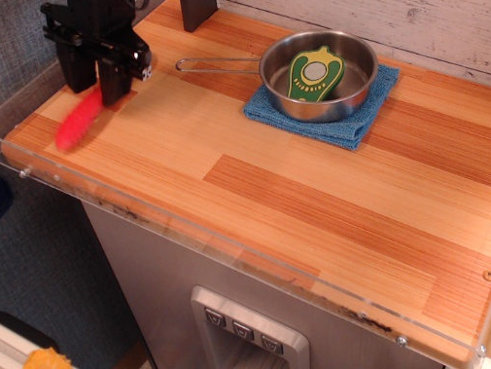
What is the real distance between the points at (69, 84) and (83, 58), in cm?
2.5
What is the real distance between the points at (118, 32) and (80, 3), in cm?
3.6
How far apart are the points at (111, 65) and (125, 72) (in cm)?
1.4
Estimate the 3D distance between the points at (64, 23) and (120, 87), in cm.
6.5
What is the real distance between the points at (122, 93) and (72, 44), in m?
0.06
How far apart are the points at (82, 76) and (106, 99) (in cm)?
3.7
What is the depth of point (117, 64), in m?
0.46
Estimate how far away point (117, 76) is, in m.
0.47
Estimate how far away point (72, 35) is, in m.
0.48
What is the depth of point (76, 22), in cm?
45.5
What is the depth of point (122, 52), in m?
0.46
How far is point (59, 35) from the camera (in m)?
0.47
